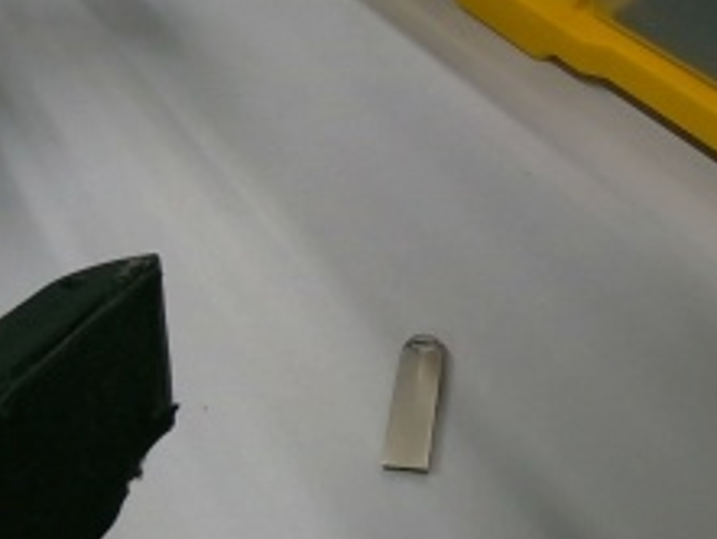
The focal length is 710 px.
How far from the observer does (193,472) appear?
0.658 feet

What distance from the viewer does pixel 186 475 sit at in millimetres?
200

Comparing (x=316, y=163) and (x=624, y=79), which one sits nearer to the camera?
(x=624, y=79)

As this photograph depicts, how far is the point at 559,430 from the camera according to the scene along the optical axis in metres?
0.185

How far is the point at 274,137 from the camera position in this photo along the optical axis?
27.0 cm

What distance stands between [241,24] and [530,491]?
9.30 inches

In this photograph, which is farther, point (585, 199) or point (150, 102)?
point (150, 102)

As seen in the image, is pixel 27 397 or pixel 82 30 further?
pixel 82 30

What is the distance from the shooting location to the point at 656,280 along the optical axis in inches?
8.02

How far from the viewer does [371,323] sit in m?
0.216

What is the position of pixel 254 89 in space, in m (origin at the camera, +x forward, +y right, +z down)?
(0.289, -0.041, -0.074)

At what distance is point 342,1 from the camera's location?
313 mm

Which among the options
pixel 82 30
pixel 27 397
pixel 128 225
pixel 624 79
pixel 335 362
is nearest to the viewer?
pixel 27 397

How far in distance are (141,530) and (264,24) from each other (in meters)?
0.213

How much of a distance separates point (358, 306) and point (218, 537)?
74mm

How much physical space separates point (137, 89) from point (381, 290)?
0.152 metres

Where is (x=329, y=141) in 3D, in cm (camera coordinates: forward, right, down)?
(26.4, -1.0, -4.8)

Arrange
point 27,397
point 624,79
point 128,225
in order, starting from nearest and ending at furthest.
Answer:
1. point 27,397
2. point 624,79
3. point 128,225

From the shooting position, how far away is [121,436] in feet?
0.266

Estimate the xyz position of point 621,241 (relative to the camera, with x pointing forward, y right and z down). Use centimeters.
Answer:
(21.4, 8.3, -0.9)

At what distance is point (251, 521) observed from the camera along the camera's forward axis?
0.622ft

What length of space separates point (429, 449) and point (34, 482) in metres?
0.132

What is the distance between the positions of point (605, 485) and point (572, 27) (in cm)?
15.6
